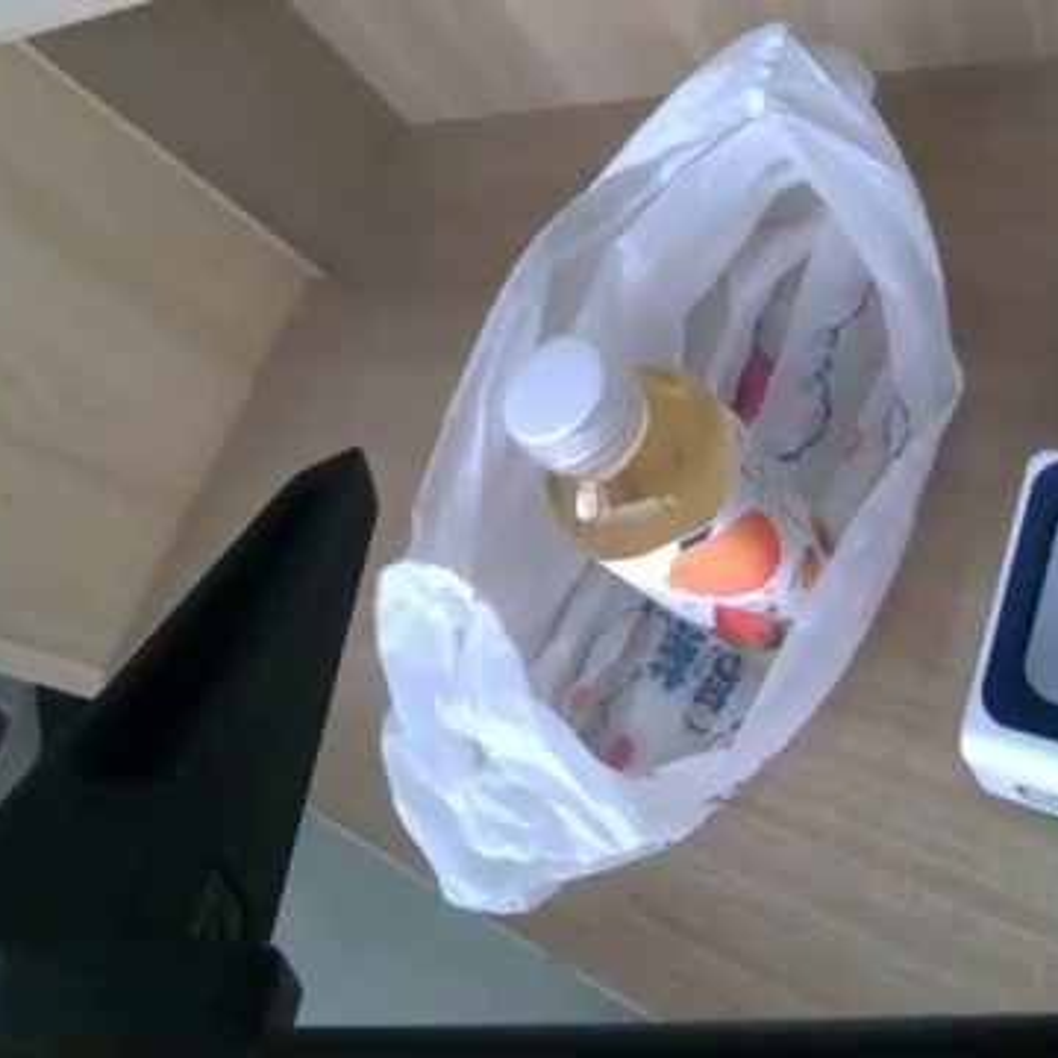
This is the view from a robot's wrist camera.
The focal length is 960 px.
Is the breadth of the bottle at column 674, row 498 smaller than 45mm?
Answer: No
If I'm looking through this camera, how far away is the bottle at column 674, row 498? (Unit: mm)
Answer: 295mm
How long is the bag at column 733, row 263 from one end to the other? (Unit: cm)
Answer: 36.8cm
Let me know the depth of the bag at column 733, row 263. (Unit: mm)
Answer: 486mm
